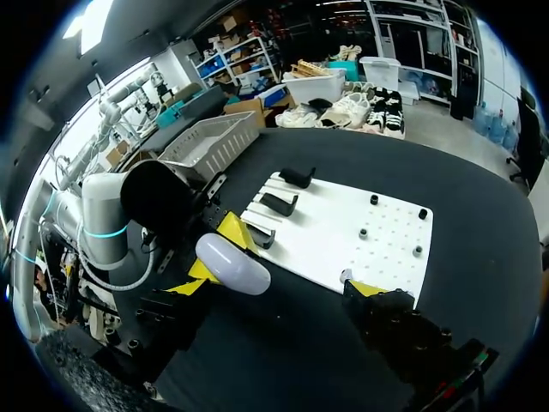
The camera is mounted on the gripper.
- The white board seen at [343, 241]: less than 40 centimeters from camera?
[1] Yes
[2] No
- [1] Yes
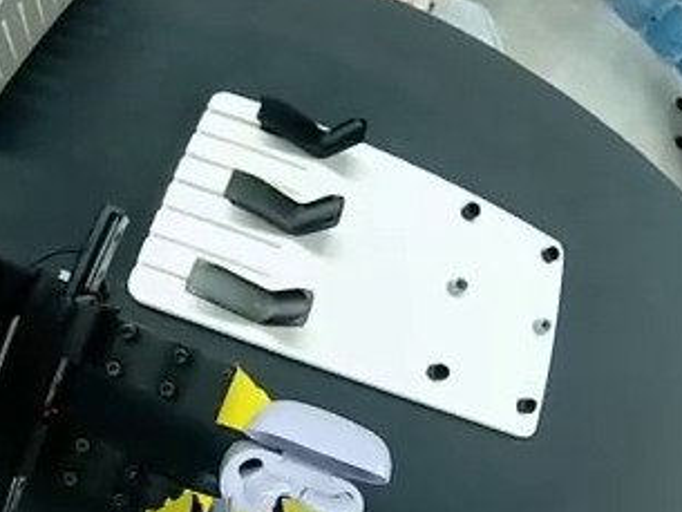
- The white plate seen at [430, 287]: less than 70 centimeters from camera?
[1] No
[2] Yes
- [2] Yes
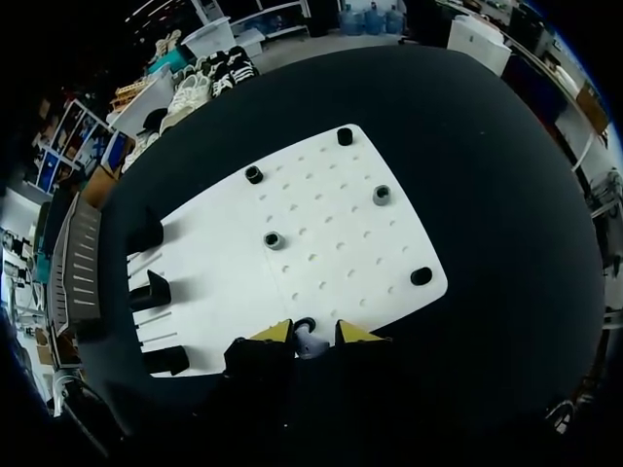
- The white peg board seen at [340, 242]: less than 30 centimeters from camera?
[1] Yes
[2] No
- [1] Yes
